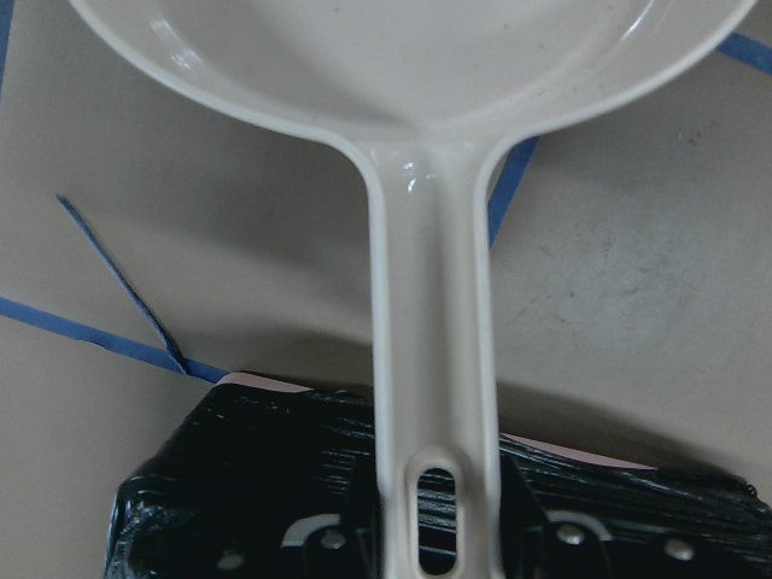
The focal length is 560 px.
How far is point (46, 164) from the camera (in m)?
0.26
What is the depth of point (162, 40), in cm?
16.6
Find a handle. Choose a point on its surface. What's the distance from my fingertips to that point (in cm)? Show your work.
Where the fingertips would meet: pixel (432, 492), depth ≈ 16.0 cm
Handle: pixel (436, 379), depth ≈ 14.6 cm
Ahead = object depth − fingertip depth = 14.6 − 16.0 = -1.4 cm
Right of the fingertips ≈ 0.0 cm
Down from the fingertips ≈ -3.5 cm
Distance = √(ahead² + right² + down²) = √((-1.4)² + 0.0² + (-3.5)²) = 3.8 cm
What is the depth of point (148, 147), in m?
0.26
